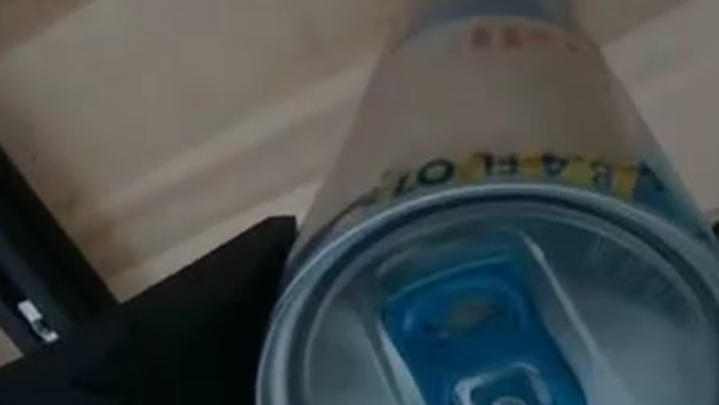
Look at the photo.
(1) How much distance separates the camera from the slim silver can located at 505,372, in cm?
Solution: 7.7 centimeters
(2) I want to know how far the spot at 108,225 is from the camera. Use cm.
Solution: 23.4 centimeters
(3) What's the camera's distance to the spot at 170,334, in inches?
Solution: 2.9 inches
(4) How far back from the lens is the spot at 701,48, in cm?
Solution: 18.8 centimeters
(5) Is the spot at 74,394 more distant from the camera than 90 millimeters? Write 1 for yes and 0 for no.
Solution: 0
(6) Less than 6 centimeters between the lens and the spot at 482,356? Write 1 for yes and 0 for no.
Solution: 0
